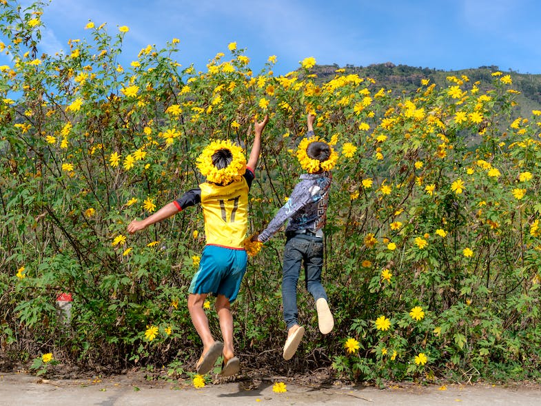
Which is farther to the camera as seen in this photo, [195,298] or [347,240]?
[347,240]

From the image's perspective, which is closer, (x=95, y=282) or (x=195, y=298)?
(x=195, y=298)

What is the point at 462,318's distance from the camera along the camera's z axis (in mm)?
4452

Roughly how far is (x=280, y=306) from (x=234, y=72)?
2044mm

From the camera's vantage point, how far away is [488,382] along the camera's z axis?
15.4 ft

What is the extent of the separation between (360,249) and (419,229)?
0.51 meters

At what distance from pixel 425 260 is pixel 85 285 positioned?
283cm

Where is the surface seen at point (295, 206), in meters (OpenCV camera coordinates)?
(0.18, 0.02, 3.87)

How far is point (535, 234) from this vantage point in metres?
4.71

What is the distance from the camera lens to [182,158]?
15.0ft

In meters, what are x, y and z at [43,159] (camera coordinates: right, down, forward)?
(-1.92, -0.37, 4.56)

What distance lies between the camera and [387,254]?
4.37m

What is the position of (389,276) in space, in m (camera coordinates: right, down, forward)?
(0.95, 0.58, 4.37)

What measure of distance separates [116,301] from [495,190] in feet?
10.6

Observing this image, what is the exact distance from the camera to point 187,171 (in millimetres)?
4734

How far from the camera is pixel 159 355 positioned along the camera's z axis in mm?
4764

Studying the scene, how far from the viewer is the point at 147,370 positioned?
182 inches

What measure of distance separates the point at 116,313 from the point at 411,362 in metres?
2.49

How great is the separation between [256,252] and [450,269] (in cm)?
192

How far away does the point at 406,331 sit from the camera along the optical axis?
4.69m
